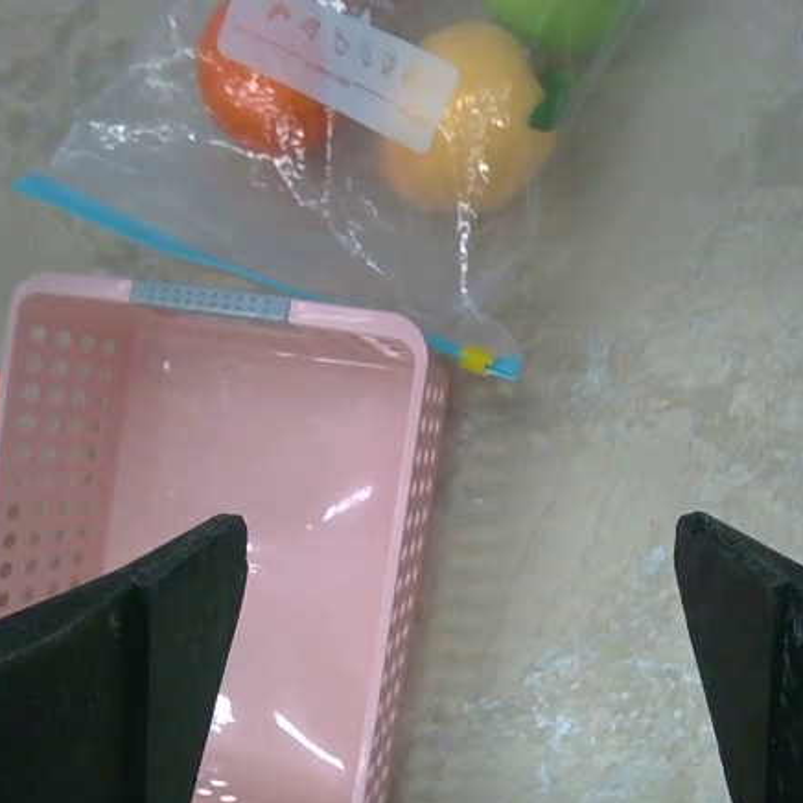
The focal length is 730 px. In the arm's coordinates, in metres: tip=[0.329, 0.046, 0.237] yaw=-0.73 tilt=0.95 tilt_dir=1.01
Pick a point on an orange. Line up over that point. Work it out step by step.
Orange: pixel (258, 111)
Where the gripper would land: (564, 499)
Error right in the image: about -0.140 m
Error up in the image: about 0.188 m
Image right, in the arm's axes = (cos(yaw), sin(yaw)) = (cos(-0.73), sin(-0.73)) = (0.745, -0.667)
Image up, in the arm's axes = (-sin(yaw), cos(yaw)) = (0.667, 0.745)
Move = error right * image right + error up * image up = -0.140 * (0.745, -0.667) + 0.188 * (0.667, 0.745) = (0.021, 0.233) m
New position = tip + move = (0.329, 0.046) + (0.021, 0.233) = (0.350, 0.279) m
Length of the move = sqrt(0.021^2 + 0.233^2) = 0.234 m
Already lined up (within 0.02 m)? 0.234 >= 0.02, so no
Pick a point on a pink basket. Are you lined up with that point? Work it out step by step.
Pink basket: pixel (161, 409)
Where the gripper would land: (564, 499)
Error right in the image: about -0.232 m
Error up in the image: about 0.050 m
Image right, in the arm's axes = (cos(yaw), sin(yaw)) = (cos(-0.73), sin(-0.73)) = (0.745, -0.667)
Image up, in the arm's axes = (-sin(yaw), cos(yaw)) = (0.667, 0.745)
Move = error right * image right + error up * image up = -0.232 * (0.745, -0.667) + 0.050 * (0.667, 0.745) = (-0.139, 0.192) m
New position = tip + move = (0.329, 0.046) + (-0.139, 0.192) = (0.190, 0.238) m
Length of the move = sqrt((-0.139)^2 + 0.192^2) = 0.237 m
Lined up (within 0.02 m)? 0.237 >= 0.02, so no
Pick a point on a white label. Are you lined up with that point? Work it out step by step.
White label: pixel (356, 69)
Where the gripper would land: (564, 499)
Error right in the image: about -0.086 m
Error up in the image: about 0.197 m
Image right, in the arm's axes = (cos(yaw), sin(yaw)) = (cos(-0.73), sin(-0.73)) = (0.745, -0.667)
Image up, in the arm's axes = (-sin(yaw), cos(yaw)) = (0.667, 0.745)
Move = error right * image right + error up * image up = -0.086 * (0.745, -0.667) + 0.197 * (0.667, 0.745) = (0.067, 0.204) m
New position = tip + move = (0.329, 0.046) + (0.067, 0.204) = (0.396, 0.250) m
Length of the move = sqrt(0.067^2 + 0.204^2) = 0.215 m
Lined up (within 0.02 m)? 0.215 >= 0.02, so no
